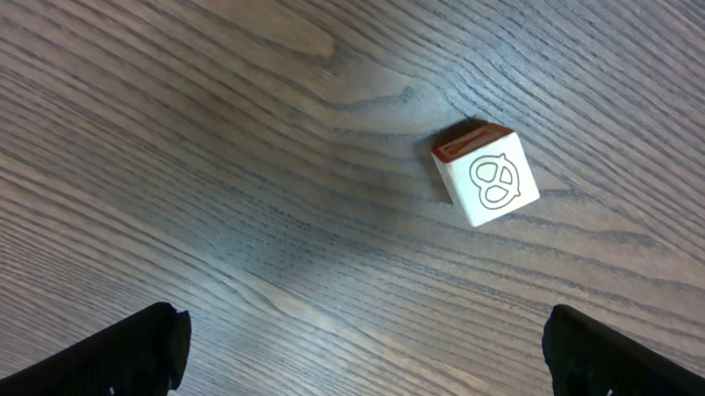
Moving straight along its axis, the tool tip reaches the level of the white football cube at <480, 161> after 60mm.
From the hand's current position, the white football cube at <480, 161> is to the right.
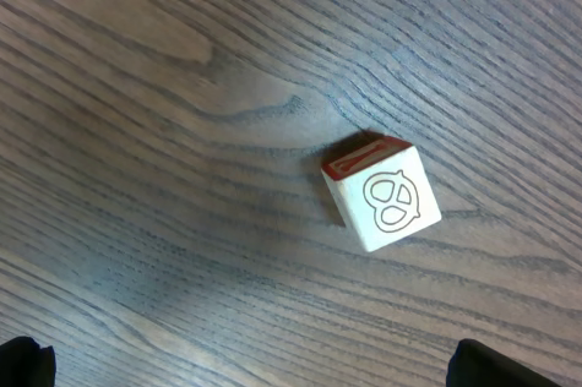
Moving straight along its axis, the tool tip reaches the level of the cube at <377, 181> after 60mm.
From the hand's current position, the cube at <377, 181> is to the right.
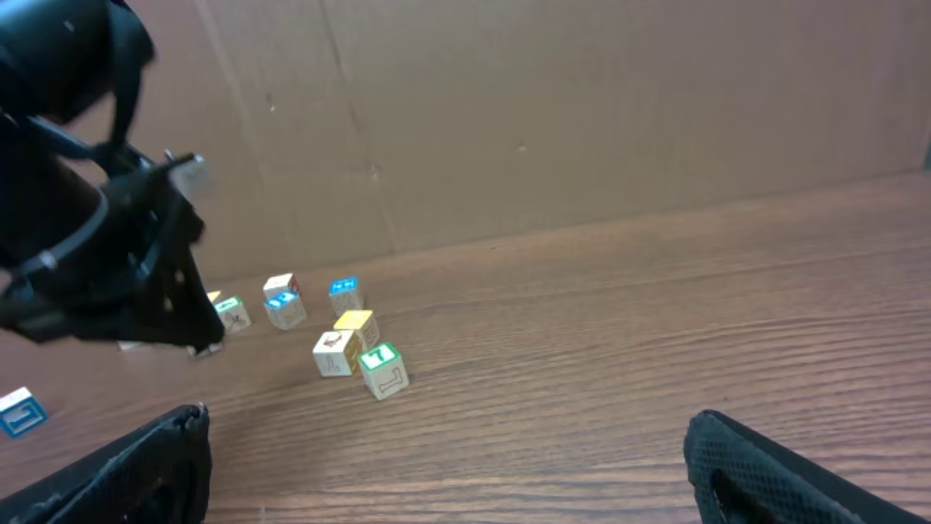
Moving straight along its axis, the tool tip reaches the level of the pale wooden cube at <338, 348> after 272mm.
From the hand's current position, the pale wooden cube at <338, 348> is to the left.
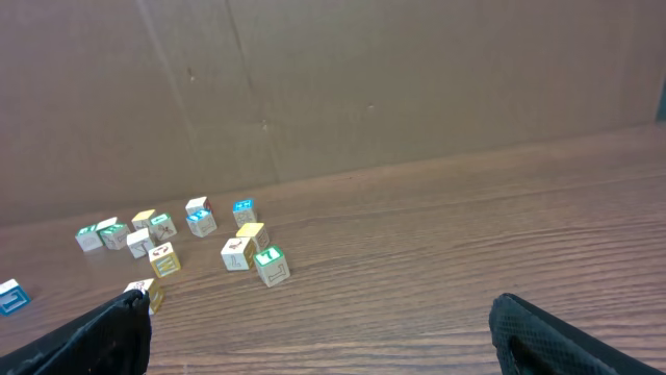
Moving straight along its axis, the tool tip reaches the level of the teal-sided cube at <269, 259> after 242mm.
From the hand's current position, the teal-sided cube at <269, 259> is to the left.
